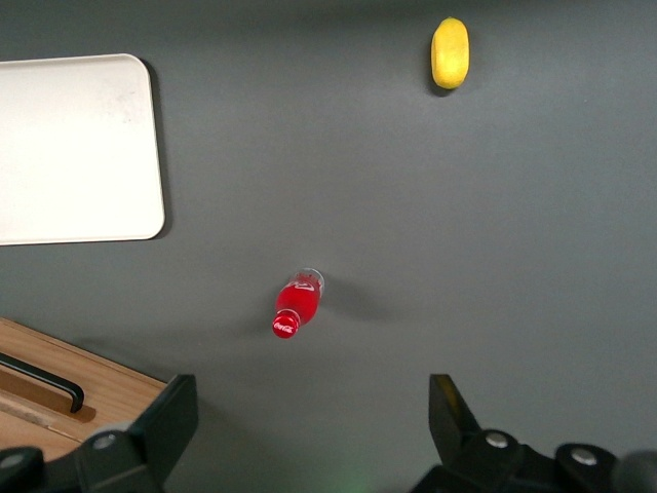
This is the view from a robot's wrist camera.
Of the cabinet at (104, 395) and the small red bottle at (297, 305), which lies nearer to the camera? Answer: The small red bottle.
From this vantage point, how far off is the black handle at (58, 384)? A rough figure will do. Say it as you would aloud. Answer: Fifty-three centimetres.
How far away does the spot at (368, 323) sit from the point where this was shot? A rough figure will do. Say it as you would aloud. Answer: Sixty-two centimetres.
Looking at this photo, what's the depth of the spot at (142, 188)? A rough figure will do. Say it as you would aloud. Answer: Sixty centimetres.
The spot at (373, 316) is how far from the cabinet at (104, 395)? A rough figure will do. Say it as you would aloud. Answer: Forty-two centimetres.
